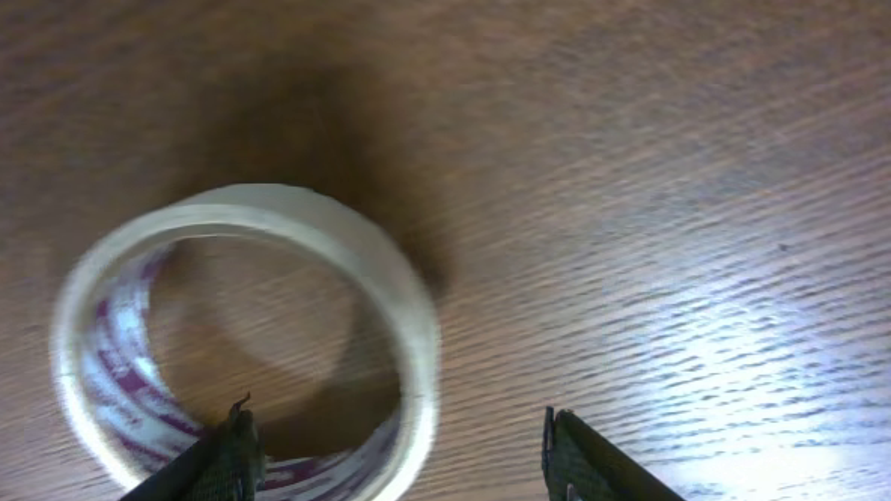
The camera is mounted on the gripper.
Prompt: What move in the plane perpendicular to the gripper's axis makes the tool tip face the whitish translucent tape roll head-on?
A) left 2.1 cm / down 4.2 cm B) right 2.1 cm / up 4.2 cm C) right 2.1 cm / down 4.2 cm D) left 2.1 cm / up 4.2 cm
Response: A

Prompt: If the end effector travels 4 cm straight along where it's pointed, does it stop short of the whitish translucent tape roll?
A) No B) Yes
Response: A

